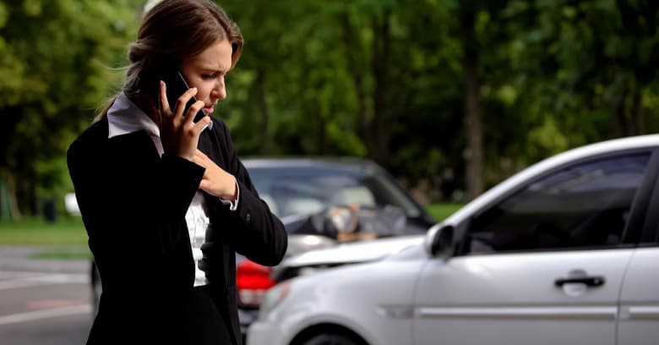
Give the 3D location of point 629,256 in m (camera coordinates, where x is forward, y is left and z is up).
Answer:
(10.10, -1.25, -0.35)

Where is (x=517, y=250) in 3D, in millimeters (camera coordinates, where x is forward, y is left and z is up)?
(11070, -857, -356)

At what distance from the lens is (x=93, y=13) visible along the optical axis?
241ft

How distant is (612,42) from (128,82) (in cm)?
2370

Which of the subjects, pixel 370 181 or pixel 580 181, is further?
pixel 370 181

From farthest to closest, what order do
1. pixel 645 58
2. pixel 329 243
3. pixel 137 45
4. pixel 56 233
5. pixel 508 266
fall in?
1. pixel 56 233
2. pixel 645 58
3. pixel 329 243
4. pixel 508 266
5. pixel 137 45

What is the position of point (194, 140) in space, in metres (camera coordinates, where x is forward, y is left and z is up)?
(5.00, 0.28, 0.07)

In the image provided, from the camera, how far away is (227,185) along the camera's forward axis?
5.31 meters

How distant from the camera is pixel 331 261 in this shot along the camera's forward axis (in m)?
13.9

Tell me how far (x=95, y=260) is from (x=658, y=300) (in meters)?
4.95

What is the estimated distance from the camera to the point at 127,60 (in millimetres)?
5477

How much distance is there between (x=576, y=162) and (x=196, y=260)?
19.0ft

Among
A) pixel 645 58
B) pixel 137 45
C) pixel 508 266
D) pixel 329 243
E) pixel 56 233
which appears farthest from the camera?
pixel 56 233

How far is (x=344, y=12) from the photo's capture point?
74062 mm

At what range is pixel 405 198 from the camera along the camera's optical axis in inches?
769

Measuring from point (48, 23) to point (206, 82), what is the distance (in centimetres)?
6731

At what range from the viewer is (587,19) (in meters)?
29.8

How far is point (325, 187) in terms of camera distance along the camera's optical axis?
62.5ft

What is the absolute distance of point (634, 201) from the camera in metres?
10.3

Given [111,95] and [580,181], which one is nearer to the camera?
[111,95]

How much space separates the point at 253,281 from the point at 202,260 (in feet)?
34.3

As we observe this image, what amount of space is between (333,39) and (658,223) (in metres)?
66.7

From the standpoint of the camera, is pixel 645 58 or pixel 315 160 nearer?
pixel 315 160
